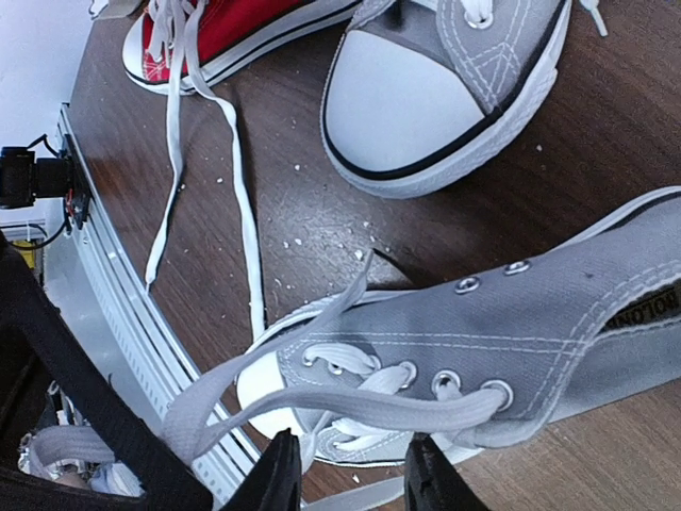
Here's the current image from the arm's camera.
A rope from the camera is just long enough to reach the red sneaker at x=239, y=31. Would it reach the grey shoe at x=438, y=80 too?
Answer:
yes
Always grabbing the leftmost remaining item in view, which of the grey shoe or the red sneaker gets picked second?
Answer:
the grey shoe
If the red sneaker were moved to the opposite side of the gripper, would it then be to the left of the gripper from the camera's view?
Answer:
no
Suppose a laser rangefinder on the camera measures both. Which reflection returns sooner, the grey shoe or the red sneaker?
Answer:
the grey shoe
